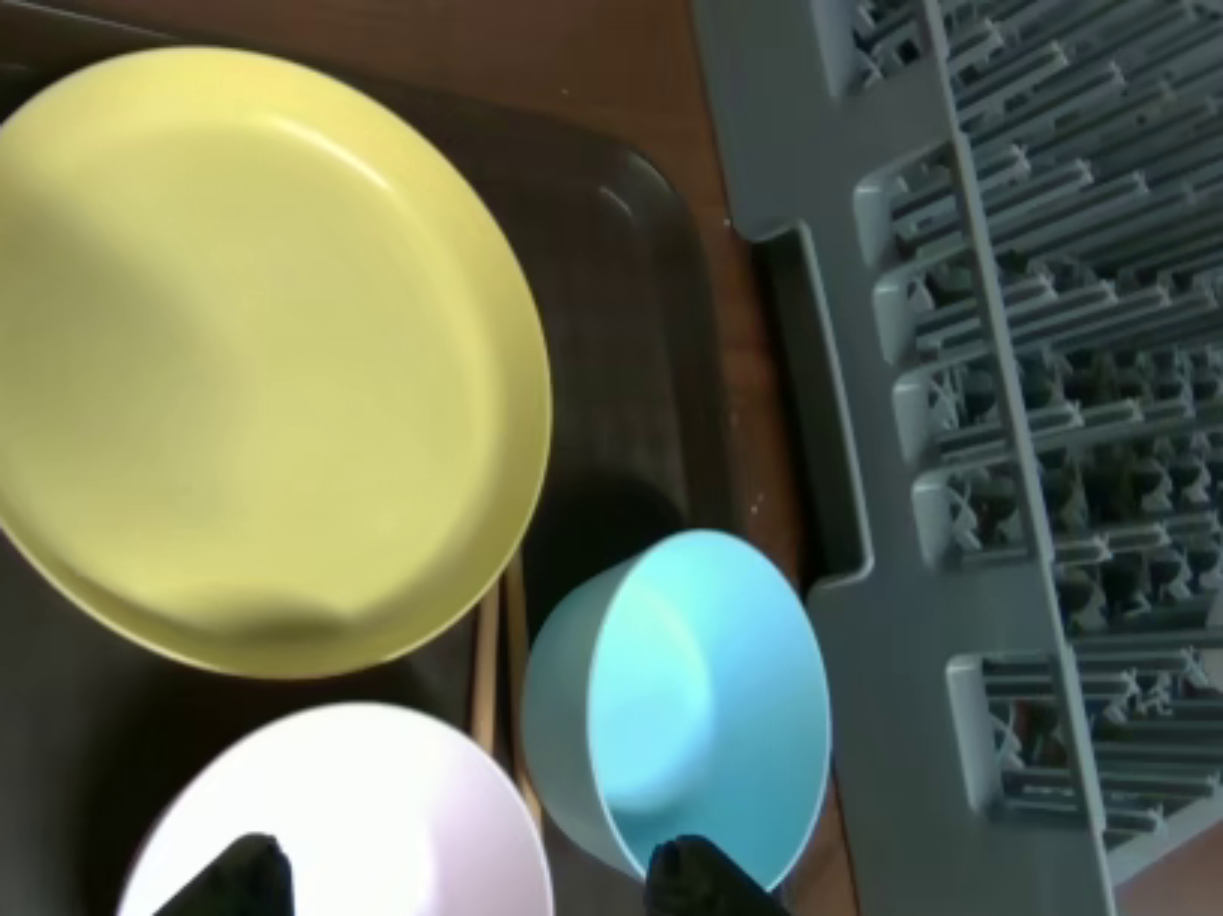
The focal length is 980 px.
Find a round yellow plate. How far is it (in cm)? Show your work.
Position in the image: (241, 349)
Edges: (3, 126), (476, 599)
Apparent size = √((476 − 3)² + (599 − 126)²) = 669 px
Physical size ≈ 18.5 cm
Depth = focal length × physical size / apparent size = 980 × 18.5 / 669 = 27.1 cm
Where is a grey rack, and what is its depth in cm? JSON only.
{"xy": [1038, 229], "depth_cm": 52.0}
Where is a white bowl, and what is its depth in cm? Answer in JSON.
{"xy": [389, 809], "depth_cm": 30.2}
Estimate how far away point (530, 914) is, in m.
0.275
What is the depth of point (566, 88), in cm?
39.1
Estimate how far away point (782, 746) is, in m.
0.351
